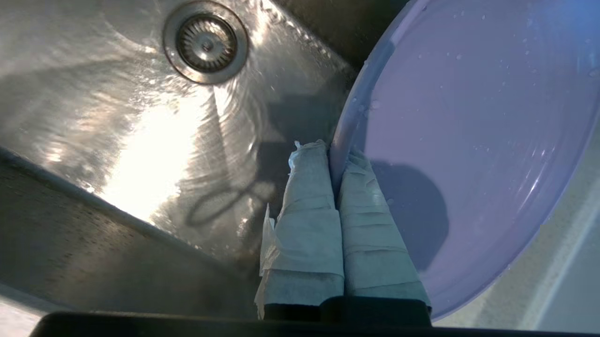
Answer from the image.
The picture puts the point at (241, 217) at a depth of 48 centimeters.
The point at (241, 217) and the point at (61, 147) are 26 centimeters apart.
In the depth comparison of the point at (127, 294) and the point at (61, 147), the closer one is the point at (127, 294).
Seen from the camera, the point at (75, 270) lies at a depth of 27 centimeters.
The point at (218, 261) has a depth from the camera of 46 centimeters.
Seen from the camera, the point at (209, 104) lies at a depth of 46 centimeters.
